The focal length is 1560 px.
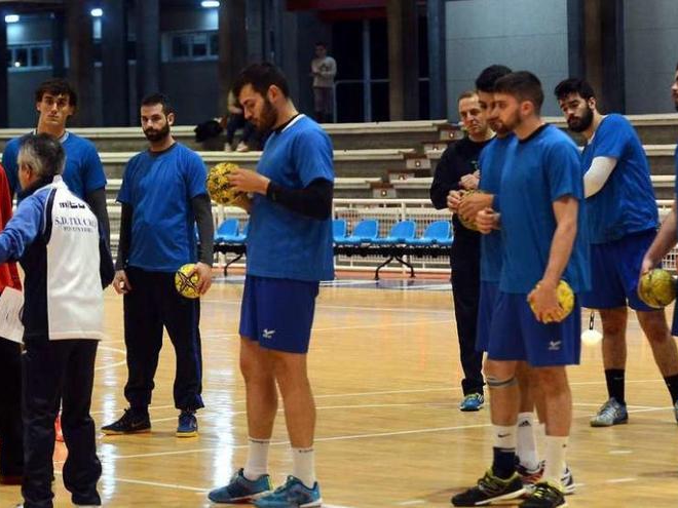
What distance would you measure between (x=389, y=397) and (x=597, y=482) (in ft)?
11.8

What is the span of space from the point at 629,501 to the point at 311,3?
27.0 m

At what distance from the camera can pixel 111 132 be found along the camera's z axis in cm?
3147

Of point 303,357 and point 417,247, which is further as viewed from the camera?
point 417,247

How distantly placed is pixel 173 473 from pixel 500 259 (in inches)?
82.6

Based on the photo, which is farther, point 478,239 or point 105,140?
point 105,140

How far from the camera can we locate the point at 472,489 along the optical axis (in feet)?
24.6

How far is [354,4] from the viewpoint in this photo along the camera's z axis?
33.5 m

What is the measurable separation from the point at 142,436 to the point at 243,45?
22974mm

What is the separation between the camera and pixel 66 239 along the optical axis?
7146 millimetres

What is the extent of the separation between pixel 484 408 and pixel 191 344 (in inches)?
85.0

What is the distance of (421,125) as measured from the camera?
28521 millimetres

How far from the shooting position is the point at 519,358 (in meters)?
7.41

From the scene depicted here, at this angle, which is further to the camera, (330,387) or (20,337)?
(330,387)

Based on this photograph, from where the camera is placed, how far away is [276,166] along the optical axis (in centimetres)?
746

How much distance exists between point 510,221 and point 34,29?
120ft

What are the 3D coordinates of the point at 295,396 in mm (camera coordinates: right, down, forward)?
(-207, 676, 7396)

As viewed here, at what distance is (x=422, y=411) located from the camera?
34.9ft

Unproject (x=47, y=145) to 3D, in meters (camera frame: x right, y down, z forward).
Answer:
(-1.36, -0.51, 7.33)

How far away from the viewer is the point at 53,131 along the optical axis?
914 cm

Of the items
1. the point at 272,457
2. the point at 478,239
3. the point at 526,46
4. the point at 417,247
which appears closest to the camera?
the point at 272,457

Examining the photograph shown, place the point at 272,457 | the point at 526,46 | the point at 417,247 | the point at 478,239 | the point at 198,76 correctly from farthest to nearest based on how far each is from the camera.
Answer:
the point at 198,76 > the point at 526,46 > the point at 417,247 > the point at 478,239 > the point at 272,457

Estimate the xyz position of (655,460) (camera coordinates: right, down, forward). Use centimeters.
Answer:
(174, 113, 855)
